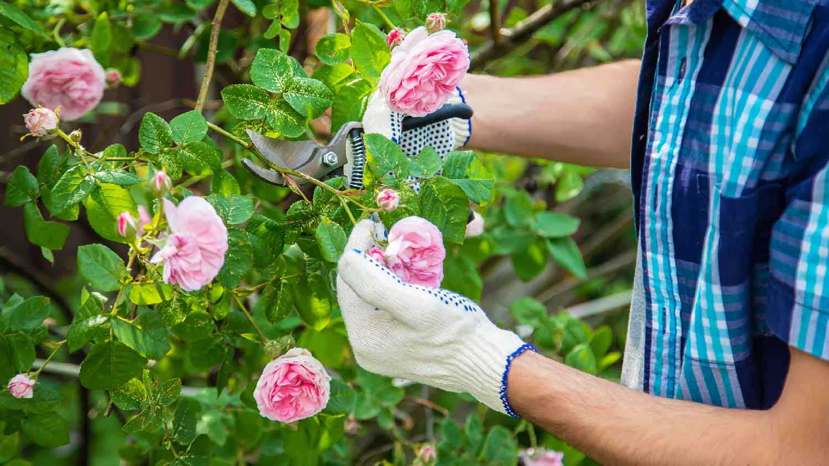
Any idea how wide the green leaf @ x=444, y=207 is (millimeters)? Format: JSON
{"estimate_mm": 39}
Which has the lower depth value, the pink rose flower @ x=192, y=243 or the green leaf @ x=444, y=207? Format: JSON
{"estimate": "pink rose flower"}
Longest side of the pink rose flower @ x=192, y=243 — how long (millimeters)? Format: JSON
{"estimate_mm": 68}
